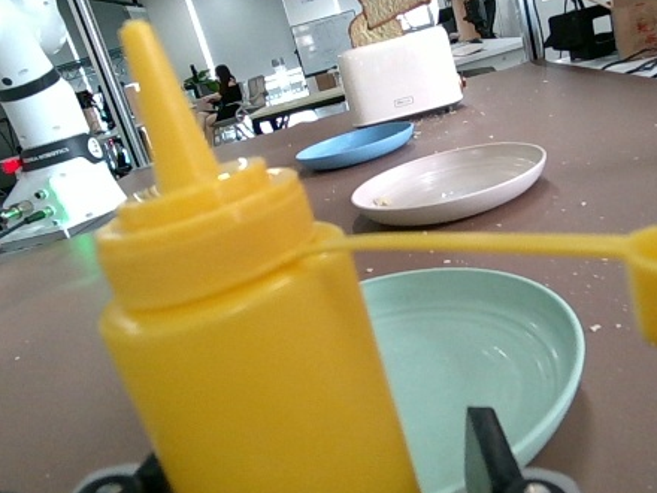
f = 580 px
Operator question: how far should I jog the arm left/right and up/down to center on the bottle at (244,353) (cm)? Roughly is fine. Write numbers in words.
One centimetre to the left and five centimetres up.

How far do the fingertips need to slide left or right to match up with the mint plate at (483,353) (cm)? Roughly is fine. Write numbers in words.
Six centimetres to the right.

how far forward along the approach axis is the mint plate at (483,353) relative to the finger tips
Answer in cm. Roughly is fine. Write numbers in words.
Thirteen centimetres.

